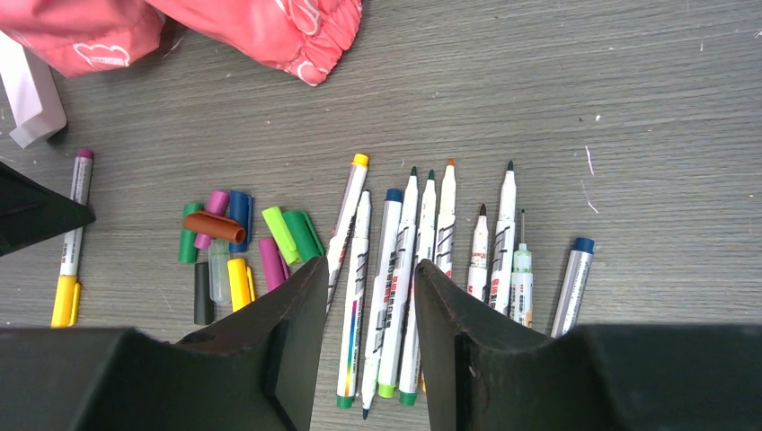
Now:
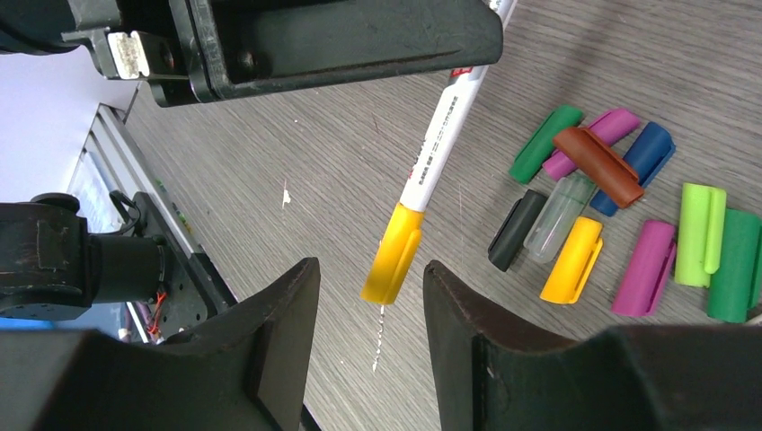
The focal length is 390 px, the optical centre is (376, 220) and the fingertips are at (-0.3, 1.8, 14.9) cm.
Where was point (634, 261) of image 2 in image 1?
[264, 267]
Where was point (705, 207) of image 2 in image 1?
[273, 218]
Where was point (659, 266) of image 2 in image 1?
[278, 262]
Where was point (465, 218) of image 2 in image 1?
[173, 308]
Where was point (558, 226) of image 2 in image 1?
[222, 275]
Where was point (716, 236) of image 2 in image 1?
[286, 229]
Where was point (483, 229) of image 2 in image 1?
[187, 307]
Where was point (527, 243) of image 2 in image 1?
[212, 297]
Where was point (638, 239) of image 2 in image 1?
[260, 254]
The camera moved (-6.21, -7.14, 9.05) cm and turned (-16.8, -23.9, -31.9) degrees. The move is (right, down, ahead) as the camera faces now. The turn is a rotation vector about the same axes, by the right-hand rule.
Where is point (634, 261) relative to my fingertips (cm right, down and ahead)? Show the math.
Match in image 1: (264, 267)
Lens distortion: small
With the camera's turn undone = (264, 267) rotated by (16.8, 23.9, 31.9) degrees = (446, 135)
Disparity in x = 446 - 634 = -188 px
Pixels from centre = 446 - 376 = 70 px
Depth = (focal length * move right - pixels from centre * move ahead) / disparity = (390 * (-6.21) - 70 * 9.05) / (-188) = (-2421.9 - 633.5) / (-188) = -3055.4 / (-188) = 16.3 cm
Right of the camera ≈ 11.0 cm
Down from the camera ≈ 1.7 cm
From the fingertips = (right, down, depth) - fingertips = (11.0, 1.7, 16.3) - (-0.3, 1.8, 14.9) = (11.3, -0.1, 1.4) cm
Between the fingers? no
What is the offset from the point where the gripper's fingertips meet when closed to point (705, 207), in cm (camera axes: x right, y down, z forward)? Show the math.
Match in image 1: (273, 218)
Lens distortion: small
With the camera's turn undone = (273, 218) rotated by (16.8, 23.9, 31.9) degrees = (481, 94)
Disparity in x = 481 - 705 = -224 px
Pixels from centre = 481 - 376 = 105 px
Depth = (focal length * move right - pixels from centre * move ahead) / disparity = (390 * (-6.21) - 105 * 9.05) / (-224) = (-2421.9 - 950.25) / (-224) = -3372.15 / (-224) = 15.1 cm
Right of the camera ≈ 13.0 cm
Down from the camera ≈ -0.5 cm
From the fingertips = (right, down, depth) - fingertips = (13.0, -0.5, 15.1) - (-0.3, 1.8, 14.9) = (13.3, -2.3, 0.2) cm
Between the fingers? no
